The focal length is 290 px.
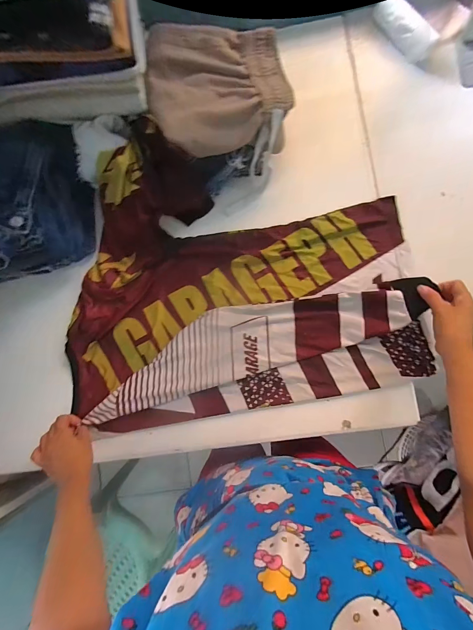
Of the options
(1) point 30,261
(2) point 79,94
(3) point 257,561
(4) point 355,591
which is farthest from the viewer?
(1) point 30,261

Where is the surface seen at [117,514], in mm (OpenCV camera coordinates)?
(-337, 566, 824)

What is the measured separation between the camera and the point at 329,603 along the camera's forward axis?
215 millimetres

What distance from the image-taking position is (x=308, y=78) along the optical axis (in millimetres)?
559

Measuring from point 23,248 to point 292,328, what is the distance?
1.551 feet

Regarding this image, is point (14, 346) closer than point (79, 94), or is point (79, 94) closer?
point (79, 94)

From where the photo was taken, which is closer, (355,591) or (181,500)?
(355,591)

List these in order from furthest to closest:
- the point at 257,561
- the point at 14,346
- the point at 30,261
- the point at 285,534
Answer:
the point at 14,346 → the point at 30,261 → the point at 285,534 → the point at 257,561

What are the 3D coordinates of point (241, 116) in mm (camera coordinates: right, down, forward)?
(7, -308, 450)

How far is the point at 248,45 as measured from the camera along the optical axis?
462 millimetres

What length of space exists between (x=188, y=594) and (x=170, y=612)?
0.02 metres

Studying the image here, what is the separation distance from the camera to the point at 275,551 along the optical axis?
0.26 meters

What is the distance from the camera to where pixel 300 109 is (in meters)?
0.57

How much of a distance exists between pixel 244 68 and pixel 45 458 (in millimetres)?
707

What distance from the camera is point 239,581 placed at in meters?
0.23

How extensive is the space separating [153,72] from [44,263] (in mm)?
365

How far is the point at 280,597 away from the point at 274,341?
0.35m

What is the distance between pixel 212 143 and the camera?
0.46 metres

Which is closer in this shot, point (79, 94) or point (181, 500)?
point (79, 94)

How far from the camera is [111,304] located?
55.6cm

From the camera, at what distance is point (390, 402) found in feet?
1.68

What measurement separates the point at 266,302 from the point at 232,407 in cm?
20.1

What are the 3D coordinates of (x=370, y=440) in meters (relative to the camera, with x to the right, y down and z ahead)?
(0.527, 0.496, 1.146)
